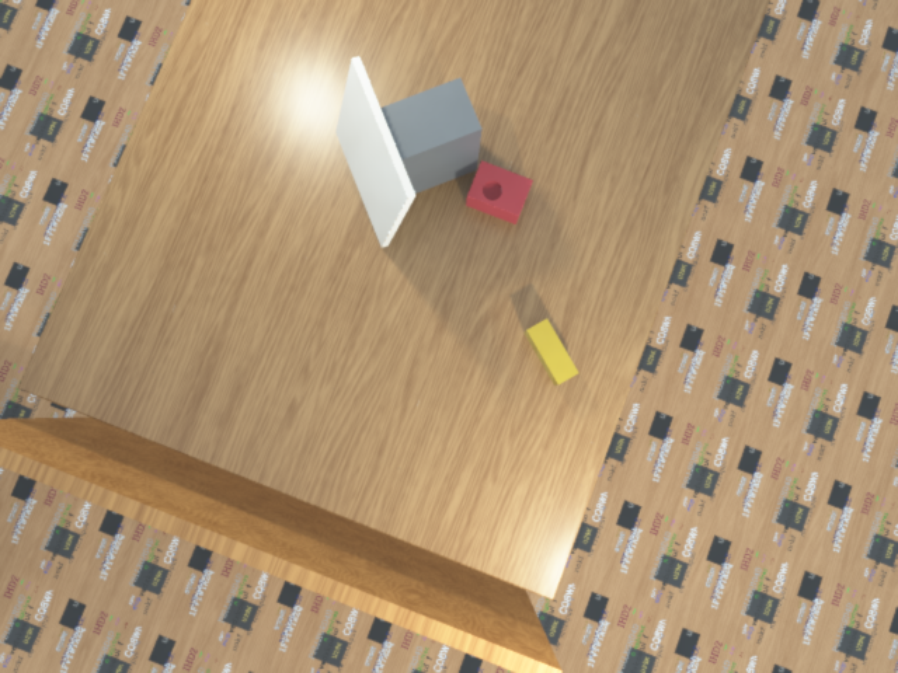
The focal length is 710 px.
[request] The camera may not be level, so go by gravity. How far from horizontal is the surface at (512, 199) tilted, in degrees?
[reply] 0
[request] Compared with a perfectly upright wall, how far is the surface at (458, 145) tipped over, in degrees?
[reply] 1
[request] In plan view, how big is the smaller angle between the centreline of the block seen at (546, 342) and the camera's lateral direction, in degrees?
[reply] 61
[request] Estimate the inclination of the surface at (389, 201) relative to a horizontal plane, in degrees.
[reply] 75
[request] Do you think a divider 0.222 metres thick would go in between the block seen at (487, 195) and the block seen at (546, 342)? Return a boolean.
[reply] false
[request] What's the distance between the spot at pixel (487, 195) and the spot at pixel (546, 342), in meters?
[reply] 0.204
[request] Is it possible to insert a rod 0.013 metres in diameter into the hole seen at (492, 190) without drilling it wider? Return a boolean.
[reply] true
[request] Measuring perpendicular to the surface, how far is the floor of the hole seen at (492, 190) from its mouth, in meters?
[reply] 0.009
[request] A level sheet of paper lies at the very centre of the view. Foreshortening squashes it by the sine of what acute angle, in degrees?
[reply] 84
